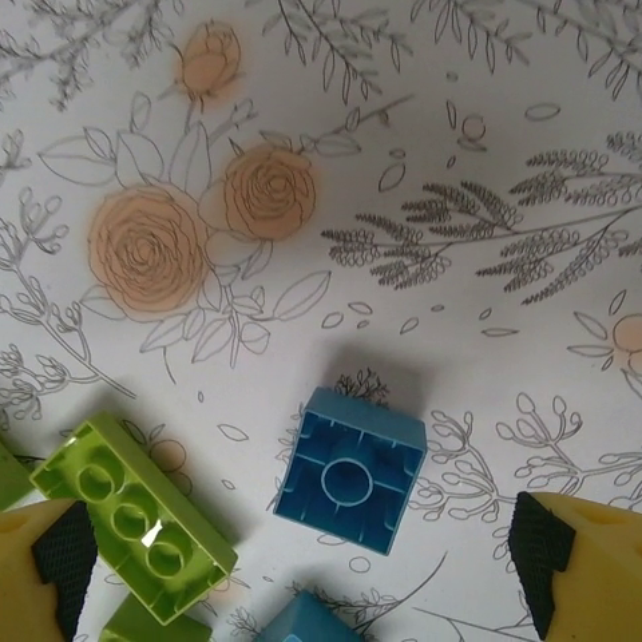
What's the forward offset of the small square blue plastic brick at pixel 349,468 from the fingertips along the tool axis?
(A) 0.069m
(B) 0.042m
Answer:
(B) 0.042m
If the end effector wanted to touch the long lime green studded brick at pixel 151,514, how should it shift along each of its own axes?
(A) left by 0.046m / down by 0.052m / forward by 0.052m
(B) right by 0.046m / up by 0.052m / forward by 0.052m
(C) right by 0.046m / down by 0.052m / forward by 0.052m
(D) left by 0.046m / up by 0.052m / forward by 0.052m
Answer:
(A) left by 0.046m / down by 0.052m / forward by 0.052m
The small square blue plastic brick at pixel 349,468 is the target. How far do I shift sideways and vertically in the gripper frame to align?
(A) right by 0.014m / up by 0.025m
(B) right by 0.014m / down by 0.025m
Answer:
(B) right by 0.014m / down by 0.025m
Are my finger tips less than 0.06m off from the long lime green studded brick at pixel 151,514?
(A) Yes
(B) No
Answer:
(B) No
